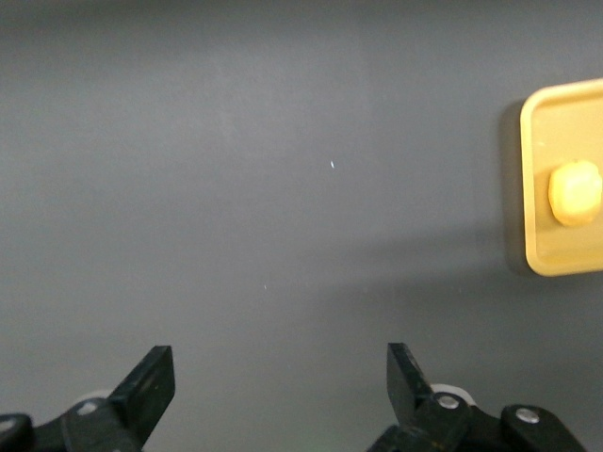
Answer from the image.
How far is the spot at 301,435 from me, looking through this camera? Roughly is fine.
63 cm.
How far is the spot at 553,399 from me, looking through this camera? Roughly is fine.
59 cm.
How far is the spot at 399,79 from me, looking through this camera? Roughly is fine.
52 cm.
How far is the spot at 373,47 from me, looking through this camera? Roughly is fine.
51 cm.
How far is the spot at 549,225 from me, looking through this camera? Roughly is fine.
54 cm.
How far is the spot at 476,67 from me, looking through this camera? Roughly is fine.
51 cm.
